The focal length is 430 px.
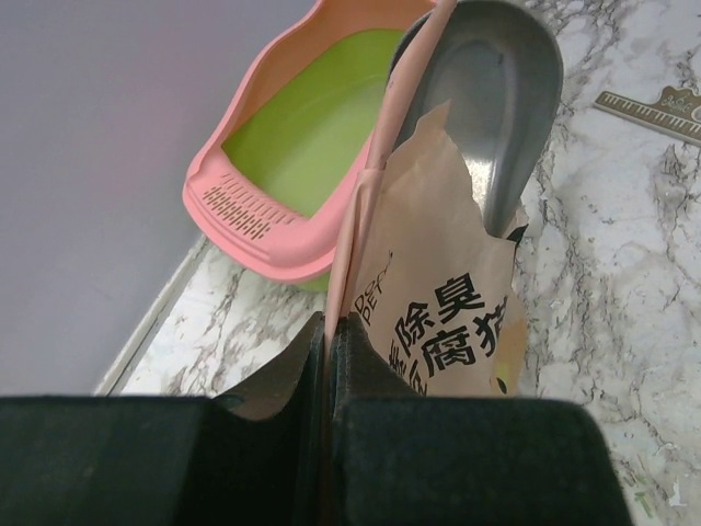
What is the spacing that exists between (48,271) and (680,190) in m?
0.635

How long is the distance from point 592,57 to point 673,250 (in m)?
0.285

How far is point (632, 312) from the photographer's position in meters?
0.354

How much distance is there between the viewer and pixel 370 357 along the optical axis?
9.9 centimetres

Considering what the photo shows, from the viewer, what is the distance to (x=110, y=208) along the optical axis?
495 mm

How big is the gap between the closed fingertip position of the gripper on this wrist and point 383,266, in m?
0.032

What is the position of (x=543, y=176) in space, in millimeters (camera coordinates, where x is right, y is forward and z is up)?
(201, 454, 97)

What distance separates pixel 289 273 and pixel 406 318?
225mm

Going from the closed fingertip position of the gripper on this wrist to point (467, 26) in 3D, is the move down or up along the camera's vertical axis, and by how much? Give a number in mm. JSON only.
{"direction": "up", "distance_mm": 123}

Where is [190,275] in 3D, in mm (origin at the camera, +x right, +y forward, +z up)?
(-217, 565, -9)

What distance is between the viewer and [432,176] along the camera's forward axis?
0.180 meters

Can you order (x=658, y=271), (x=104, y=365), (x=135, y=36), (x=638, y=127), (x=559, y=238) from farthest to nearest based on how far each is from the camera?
(x=104, y=365), (x=135, y=36), (x=638, y=127), (x=559, y=238), (x=658, y=271)

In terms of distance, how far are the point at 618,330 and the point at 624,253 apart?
0.247 ft

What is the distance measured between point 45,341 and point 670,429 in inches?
23.06

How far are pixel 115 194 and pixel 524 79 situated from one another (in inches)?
18.33

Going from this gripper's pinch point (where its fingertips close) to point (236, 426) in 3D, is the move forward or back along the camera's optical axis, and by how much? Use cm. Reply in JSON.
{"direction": "back", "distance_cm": 11.0}

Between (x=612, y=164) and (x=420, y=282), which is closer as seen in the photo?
(x=420, y=282)

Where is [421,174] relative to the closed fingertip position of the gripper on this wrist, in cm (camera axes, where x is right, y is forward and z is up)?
(3.5, 2.7, 5.7)

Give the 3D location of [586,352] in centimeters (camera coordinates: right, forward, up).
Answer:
(19.1, 35.0, -6.9)

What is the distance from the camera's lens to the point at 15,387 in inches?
17.55

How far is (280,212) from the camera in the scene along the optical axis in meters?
0.439

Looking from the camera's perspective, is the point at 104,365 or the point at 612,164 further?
the point at 104,365

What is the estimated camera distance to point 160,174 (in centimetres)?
54.2

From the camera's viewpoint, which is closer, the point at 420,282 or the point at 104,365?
the point at 420,282

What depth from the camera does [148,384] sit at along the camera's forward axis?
19.41 inches

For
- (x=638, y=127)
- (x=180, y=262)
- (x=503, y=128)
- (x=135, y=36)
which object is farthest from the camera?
(x=180, y=262)

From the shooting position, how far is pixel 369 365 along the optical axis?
3.72 inches
